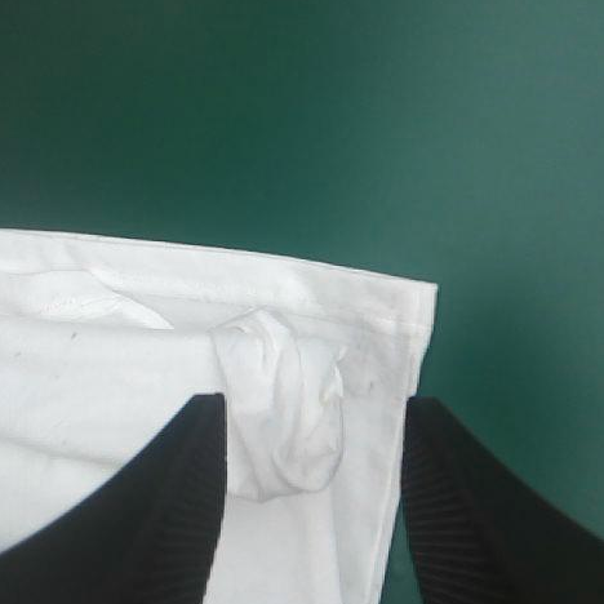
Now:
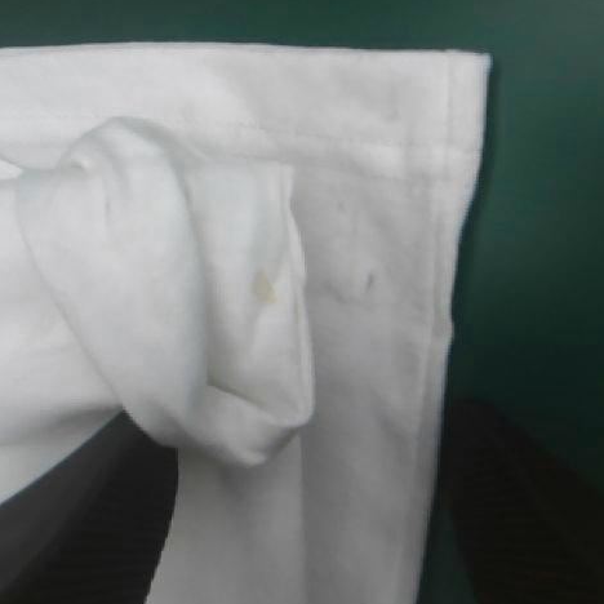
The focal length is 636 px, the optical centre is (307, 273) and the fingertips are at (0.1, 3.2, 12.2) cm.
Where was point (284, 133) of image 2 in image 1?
[331, 307]
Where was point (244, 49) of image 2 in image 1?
[315, 265]
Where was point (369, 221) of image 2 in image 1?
[374, 355]
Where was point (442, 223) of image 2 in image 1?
[413, 358]
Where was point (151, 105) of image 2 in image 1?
[255, 284]
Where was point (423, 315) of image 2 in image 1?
[400, 403]
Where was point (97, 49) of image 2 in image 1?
[225, 252]
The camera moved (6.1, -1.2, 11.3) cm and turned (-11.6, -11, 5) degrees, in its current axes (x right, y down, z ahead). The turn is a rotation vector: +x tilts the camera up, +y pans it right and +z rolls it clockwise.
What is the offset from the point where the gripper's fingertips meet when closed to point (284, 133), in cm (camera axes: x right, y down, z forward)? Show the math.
Same point in image 1: (331, 307)
Lens distortion: small
Without the rotation = (331, 307) rotated by (11.6, 11, -5) degrees = (454, 169)
Disparity in x = 454 - 284 = 170 px
Pixels from centre = 454 - 307 = 147 px
Depth = (focal length × move right - pixels from centre × move ahead) / disparity = (636 × 6.1 - 147 × 11.3) / 170 = (3879.6 - 1661.1) / 170 = 2218.5 / 170 = 13.1 cm
Right of the camera = (x - centre x) × depth / focal length = (284 - 307) × 13.1 / 636 = -0.5 cm
Down from the camera = (y - centre y) × depth / focal length = (133 - 273) × 13.1 / 636 = -2.9 cm
From the fingertips = (right, down, depth) - fingertips = (-0.5, -2.9, 13.1) - (0.1, 3.2, 12.2) = (-0.6, -6.1, 0.9) cm
Between the fingers? no
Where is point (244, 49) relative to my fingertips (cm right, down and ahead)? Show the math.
Same point in image 1: (315, 265)
Lens distortion: small
Without the rotation = (315, 265) rotated by (11.6, 11, -5) degrees = (434, 126)
Disparity in x = 434 - 244 = 190 px
Pixels from centre = 434 - 307 = 127 px
Depth = (focal length × move right - pixels from centre × move ahead) / disparity = (636 × 6.1 - 127 × 11.3) / 190 = (3879.6 - 1435.1) / 190 = 2444.5 / 190 = 12.9 cm
Right of the camera = (x - centre x) × depth / focal length = (244 - 307) × 12.9 / 636 = -1.3 cm
Down from the camera = (y - centre y) × depth / focal length = (49 - 273) × 12.9 / 636 = -4.5 cm
From the fingertips = (right, down, depth) - fingertips = (-1.3, -4.5, 12.9) - (0.1, 3.2, 12.2) = (-1.4, -7.7, 0.7) cm
Between the fingers? no
